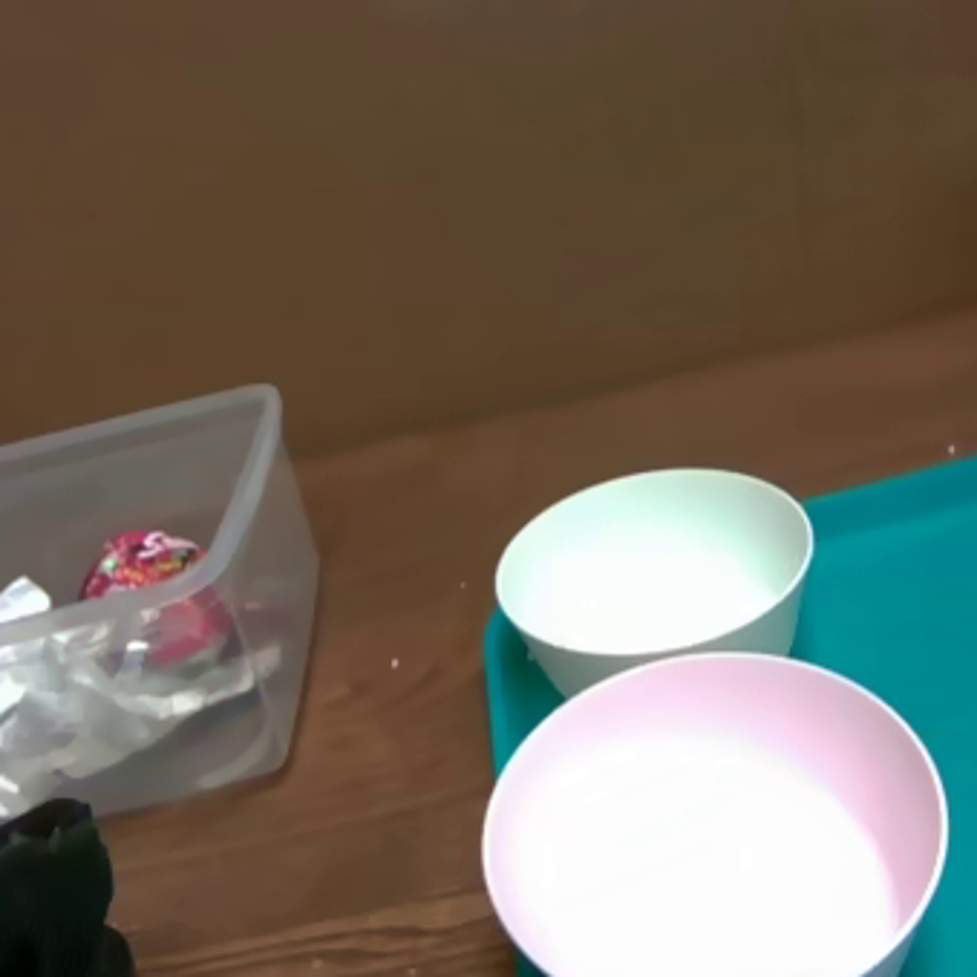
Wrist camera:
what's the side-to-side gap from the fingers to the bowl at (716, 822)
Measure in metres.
0.048 to the right
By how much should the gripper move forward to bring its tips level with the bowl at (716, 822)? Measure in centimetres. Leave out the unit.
14.2
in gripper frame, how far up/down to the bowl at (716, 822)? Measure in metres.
0.133 down
